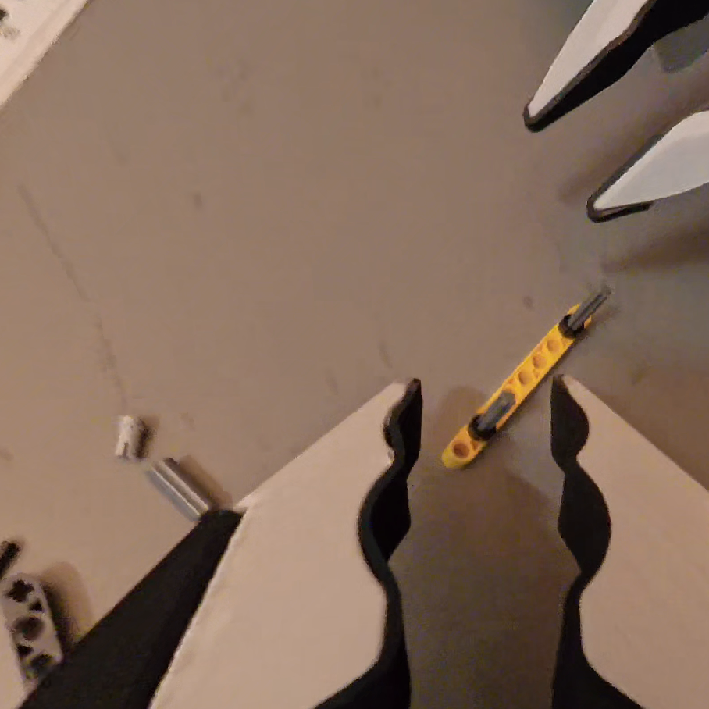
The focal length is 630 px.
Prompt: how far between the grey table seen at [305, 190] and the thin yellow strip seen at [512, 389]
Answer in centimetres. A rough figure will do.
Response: 9 cm

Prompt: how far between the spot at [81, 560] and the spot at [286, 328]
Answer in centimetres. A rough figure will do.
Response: 8 cm

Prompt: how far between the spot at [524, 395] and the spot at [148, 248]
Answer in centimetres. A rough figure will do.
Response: 11 cm

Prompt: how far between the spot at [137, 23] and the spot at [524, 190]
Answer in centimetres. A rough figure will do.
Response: 13 cm

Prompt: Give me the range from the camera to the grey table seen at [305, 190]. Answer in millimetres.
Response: 212 mm

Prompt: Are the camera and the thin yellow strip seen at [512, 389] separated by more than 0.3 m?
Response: nope

